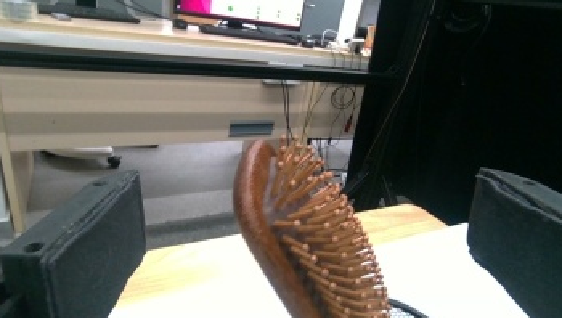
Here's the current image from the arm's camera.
1. Say how far the spot at pixel x=403, y=0 is from the spot at pixel x=89, y=177. Answer in metres. Roughly is fine.
It comes to 1.6 metres.
2. Not the pixel distance, the real one: how far is the spot at pixel x=366, y=73 from the spot at pixel x=328, y=8 in metres? Roughly is fine.
Approximately 3.7 metres.
3. Please report the distance between the lens and the spot at pixel x=403, y=148. Answer in metres. Roughly is fine.
I'd say 1.5 metres.
4. From the camera, how far is the spot at pixel x=89, y=177 in metres? Roughly is fine.
1.6 metres or so.
5. Along the viewing direction, how far away is the spot at pixel x=366, y=73 in metres? Roughly is fine.
It's roughly 1.3 metres from the lens.
